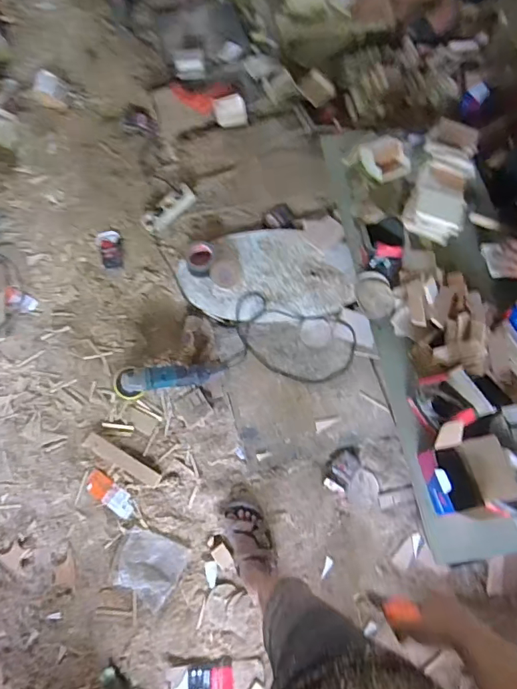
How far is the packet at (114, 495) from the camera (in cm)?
130.4
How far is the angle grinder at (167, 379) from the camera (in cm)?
139.5
